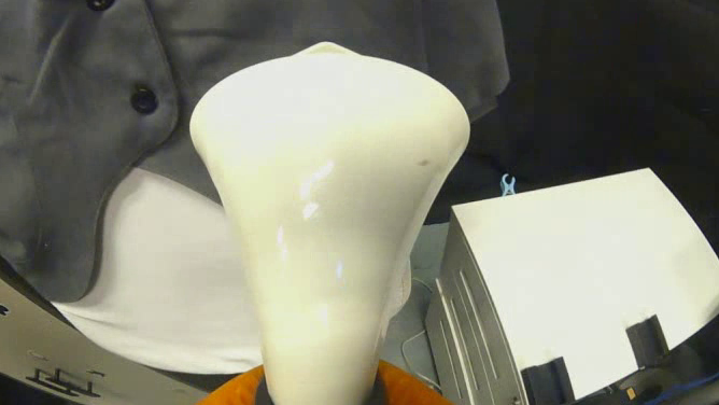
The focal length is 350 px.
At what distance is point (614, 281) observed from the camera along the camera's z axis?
1.454 ft

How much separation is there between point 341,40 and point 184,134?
9.3 cm

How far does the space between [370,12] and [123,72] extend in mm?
120

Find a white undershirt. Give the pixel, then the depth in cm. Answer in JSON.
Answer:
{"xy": [170, 273], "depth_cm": 22.2}

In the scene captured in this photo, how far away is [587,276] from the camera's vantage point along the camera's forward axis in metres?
0.46

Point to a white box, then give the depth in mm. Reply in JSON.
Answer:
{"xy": [590, 273], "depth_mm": 457}

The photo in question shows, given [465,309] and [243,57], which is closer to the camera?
[243,57]

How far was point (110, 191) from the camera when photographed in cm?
17.2

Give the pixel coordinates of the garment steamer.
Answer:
(326, 220)

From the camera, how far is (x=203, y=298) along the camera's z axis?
24.3cm

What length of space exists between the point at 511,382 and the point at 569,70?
82.6 cm

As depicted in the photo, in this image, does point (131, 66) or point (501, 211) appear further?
point (501, 211)

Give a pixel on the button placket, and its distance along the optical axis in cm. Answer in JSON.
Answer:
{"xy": [116, 49], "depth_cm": 12.0}

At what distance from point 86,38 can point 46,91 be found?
4.3cm

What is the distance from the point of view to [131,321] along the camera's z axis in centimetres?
24.3

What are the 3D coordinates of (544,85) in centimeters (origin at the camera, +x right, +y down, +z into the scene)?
(47.8, -34.4, 76.8)

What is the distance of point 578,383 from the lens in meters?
0.34

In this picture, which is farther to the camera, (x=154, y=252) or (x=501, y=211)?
(x=501, y=211)

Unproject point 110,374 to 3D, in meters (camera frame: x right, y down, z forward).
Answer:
(-0.456, 0.365, 0.458)

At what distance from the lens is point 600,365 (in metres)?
0.35

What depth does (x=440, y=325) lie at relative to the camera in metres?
0.71
